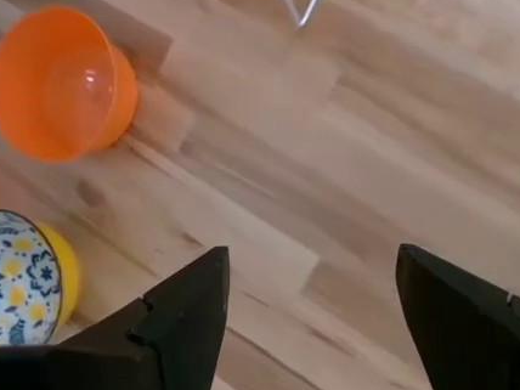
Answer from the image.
Query: With depth held fixed, what translation aligns the gripper with the patterned bowl at pixel [10, 265]? Answer in cm.
Result: 25.7 cm to the left and 12.9 cm down
Query: In the image from the wrist camera, what shift lines the gripper up on the orange bowl at pixel [63, 89]? Answer in cm.
Result: 20.4 cm to the left and 2.1 cm up
Query: If the hand keeps moving straight where it points, how far until the fingertips are level with the orange bowl at pixel [63, 89]? Answer in cm.
Result: About 26.2 cm
